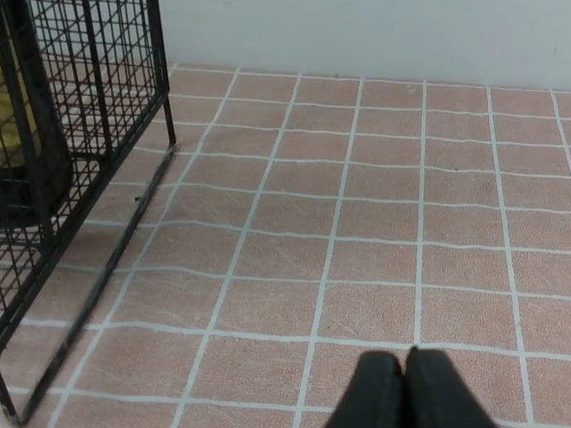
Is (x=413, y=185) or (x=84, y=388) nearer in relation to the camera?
(x=84, y=388)

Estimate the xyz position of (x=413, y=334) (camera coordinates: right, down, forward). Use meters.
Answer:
(0.059, 0.056, 0.347)

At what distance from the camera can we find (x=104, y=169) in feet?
1.30

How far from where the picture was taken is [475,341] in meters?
0.34

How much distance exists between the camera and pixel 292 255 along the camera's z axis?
1.319 ft

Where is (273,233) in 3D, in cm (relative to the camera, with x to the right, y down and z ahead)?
(-0.7, 1.1, 41.9)

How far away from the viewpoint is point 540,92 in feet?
1.83

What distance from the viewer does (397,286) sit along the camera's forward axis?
377mm

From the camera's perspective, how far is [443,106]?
543 mm

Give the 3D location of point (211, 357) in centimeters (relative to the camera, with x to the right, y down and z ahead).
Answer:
(-3.2, 6.4, 34.3)

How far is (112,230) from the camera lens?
1.401ft

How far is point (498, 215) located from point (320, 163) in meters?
0.12

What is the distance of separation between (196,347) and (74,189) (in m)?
0.13

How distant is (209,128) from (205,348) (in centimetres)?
21.2

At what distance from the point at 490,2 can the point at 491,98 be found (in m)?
0.07

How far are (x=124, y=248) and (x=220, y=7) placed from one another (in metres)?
0.25

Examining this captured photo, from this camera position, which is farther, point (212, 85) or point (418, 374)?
point (212, 85)

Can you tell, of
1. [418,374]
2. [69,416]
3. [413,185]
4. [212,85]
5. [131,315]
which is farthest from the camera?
[212,85]

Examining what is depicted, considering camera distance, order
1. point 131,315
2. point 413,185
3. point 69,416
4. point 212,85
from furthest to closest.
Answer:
point 212,85
point 413,185
point 131,315
point 69,416

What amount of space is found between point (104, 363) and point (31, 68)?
0.13 meters

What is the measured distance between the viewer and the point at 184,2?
591mm

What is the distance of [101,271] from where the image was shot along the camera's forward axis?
397 mm
